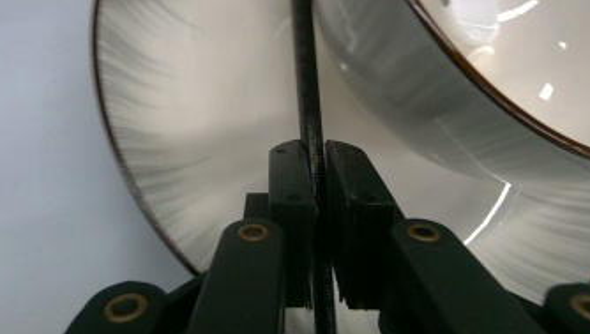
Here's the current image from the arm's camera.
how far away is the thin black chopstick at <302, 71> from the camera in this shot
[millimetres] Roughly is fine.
101
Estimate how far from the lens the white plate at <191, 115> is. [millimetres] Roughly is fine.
120
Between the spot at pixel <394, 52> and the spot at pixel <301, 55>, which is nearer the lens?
spot at pixel <394, 52>
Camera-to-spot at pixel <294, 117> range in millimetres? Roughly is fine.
133
